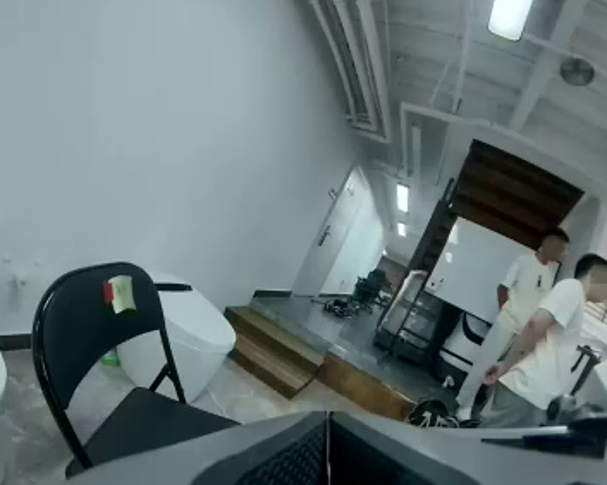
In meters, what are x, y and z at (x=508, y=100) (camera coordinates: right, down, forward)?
(1.736, -1.320, 1.789)

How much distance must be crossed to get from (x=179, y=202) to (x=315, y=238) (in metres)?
2.21

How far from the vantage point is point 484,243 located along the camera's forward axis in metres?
2.35

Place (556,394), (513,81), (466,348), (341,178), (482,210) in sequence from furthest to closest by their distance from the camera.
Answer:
(341,178)
(482,210)
(466,348)
(513,81)
(556,394)

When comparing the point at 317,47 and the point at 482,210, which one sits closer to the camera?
the point at 317,47

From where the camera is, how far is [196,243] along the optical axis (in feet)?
5.91

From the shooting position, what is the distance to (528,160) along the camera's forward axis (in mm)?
1984

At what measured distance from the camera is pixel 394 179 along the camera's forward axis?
408.7 centimetres

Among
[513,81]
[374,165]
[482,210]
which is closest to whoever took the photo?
[513,81]

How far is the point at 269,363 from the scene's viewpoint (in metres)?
1.82

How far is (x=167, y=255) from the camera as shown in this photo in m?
1.61

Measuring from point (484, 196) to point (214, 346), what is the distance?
313.6 centimetres

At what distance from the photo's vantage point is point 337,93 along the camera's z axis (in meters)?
2.57

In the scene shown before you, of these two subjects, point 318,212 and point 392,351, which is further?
point 318,212

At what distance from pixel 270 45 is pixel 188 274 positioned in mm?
1705

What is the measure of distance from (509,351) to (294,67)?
2.40 m

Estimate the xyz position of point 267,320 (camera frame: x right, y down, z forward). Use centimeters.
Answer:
(-36.1, 75.7, 244.4)

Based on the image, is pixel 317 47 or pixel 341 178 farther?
pixel 341 178

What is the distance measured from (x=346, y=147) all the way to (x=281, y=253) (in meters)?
1.60

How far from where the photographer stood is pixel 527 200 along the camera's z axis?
2.29 m

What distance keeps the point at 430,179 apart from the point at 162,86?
3.75 m

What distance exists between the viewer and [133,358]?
3.686ft

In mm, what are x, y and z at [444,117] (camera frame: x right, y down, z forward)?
(1242, -1172, 2096)
